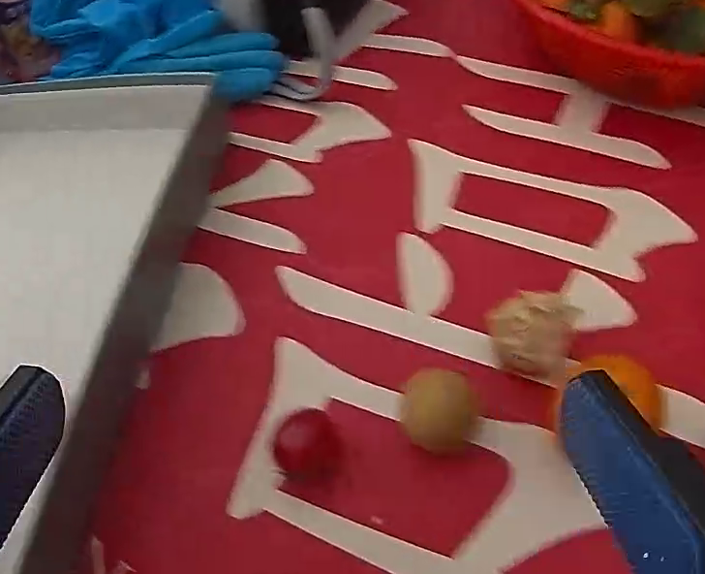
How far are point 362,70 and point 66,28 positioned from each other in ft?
0.591

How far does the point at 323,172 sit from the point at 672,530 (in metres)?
0.222

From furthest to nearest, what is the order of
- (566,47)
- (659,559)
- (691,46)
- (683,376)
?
(566,47), (691,46), (683,376), (659,559)

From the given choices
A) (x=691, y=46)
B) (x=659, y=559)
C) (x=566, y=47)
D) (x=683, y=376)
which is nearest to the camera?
(x=659, y=559)

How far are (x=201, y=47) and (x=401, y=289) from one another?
169mm

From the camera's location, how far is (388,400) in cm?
20.4

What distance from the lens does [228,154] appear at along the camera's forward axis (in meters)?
0.282

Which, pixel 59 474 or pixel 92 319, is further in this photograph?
pixel 92 319

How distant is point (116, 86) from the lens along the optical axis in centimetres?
27.4

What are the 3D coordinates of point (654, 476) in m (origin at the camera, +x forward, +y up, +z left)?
(0.079, -0.030, -0.045)

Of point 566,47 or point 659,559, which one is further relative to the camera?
point 566,47

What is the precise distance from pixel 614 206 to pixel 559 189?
1.00 inches

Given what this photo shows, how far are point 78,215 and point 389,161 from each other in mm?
151

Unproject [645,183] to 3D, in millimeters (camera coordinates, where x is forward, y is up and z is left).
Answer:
(238, 41, -130)

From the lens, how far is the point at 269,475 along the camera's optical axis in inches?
7.64

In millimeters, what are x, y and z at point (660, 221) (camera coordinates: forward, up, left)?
(227, 23, -130)

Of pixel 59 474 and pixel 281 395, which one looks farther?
pixel 281 395

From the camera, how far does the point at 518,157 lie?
256 mm

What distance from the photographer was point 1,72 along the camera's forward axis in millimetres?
330

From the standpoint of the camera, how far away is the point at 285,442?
0.594 feet

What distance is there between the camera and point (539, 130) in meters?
0.264

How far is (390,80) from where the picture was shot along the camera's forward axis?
29.7 cm

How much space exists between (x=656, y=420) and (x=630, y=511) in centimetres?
8.9
